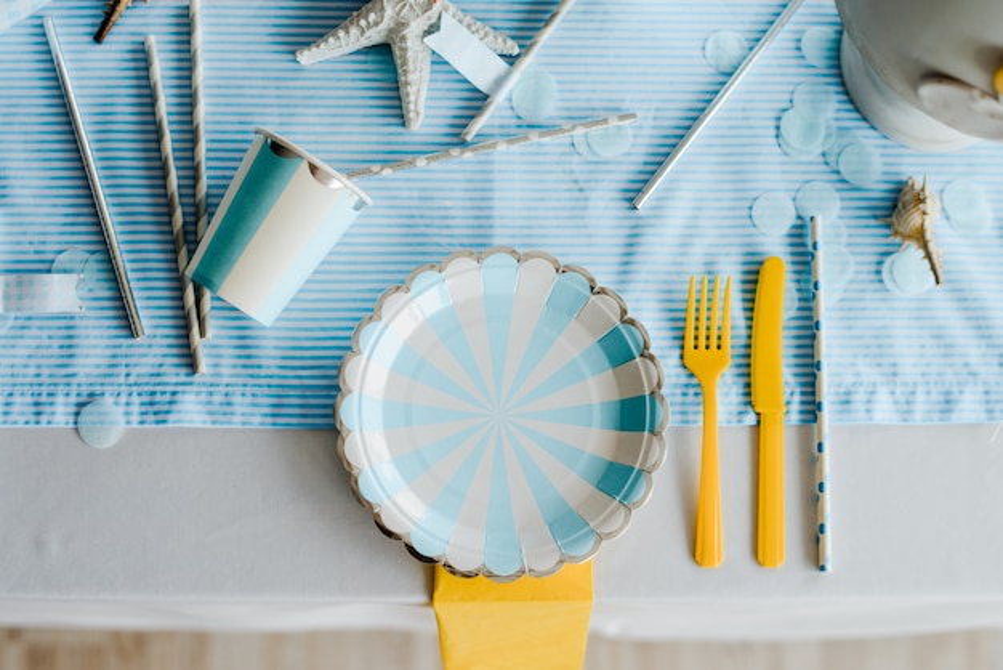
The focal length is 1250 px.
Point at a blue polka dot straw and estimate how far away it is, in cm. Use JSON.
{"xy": [819, 399], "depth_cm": 70.5}
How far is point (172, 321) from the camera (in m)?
0.708
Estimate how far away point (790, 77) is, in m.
0.732
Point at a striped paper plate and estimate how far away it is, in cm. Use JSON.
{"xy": [502, 412], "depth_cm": 68.8}
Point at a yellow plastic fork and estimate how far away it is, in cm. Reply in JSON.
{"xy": [708, 371], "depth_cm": 70.2}
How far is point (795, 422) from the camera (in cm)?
71.1
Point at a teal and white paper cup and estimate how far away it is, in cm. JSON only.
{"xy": [274, 226], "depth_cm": 64.4}
